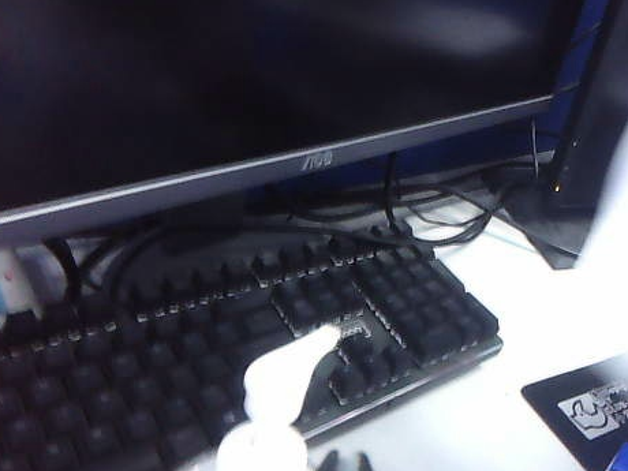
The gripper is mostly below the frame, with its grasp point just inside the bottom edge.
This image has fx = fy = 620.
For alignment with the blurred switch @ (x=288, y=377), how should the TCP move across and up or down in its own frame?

Left by 1.1 inches; down by 2.4 inches

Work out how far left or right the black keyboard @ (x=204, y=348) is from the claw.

Left by 4.3 inches

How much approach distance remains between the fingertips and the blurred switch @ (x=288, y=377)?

3.2 inches

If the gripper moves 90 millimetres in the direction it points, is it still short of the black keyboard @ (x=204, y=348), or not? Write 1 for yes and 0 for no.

1

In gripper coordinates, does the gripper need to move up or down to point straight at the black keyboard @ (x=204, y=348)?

Down

